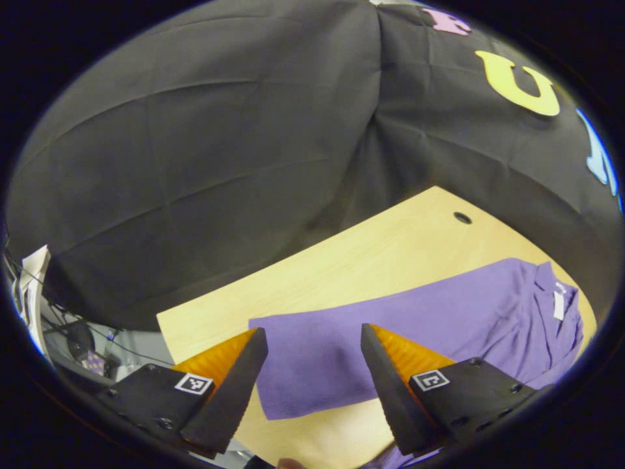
[request] Compared with the point at (361, 184), is the point at (252, 249) closer to the camera? Return a boolean.
[reply] True
[request] Please report the distance between the lens and the point at (211, 124). (Unit: inches) Digits only.
[reply] 20.1
[request] So which is further, the point at (397, 261) or the point at (367, 155)?
[reply] point at (367, 155)
[request] What's the range from the camera to the point at (384, 140) in inches? Digits only.
[reply] 33.6
[request] How far are the point at (298, 164) and the point at (252, 249) from each other in inches? Digits only.
[reply] 17.4
[request] Find the distance between the point at (298, 164) and the camera. (Unit: inches) Digits only.
[reply] 30.4
[request] I need the actual distance from the point at (397, 261) to the point at (384, 140), not the on-screen one. (Unit: inches) Digits only.
[reply] 30.9
